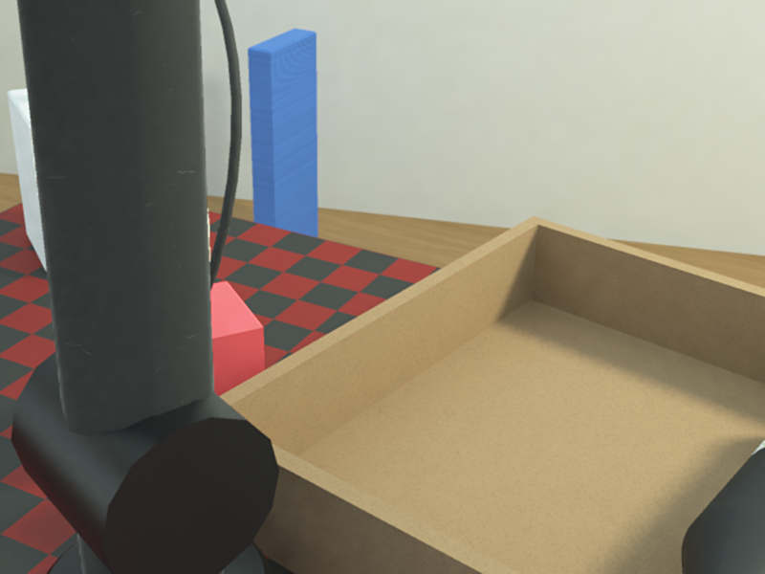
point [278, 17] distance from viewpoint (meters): 3.09
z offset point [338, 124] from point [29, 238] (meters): 2.10
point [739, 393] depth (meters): 0.86
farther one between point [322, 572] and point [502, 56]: point [502, 56]
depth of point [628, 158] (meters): 3.05
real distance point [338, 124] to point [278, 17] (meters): 0.34
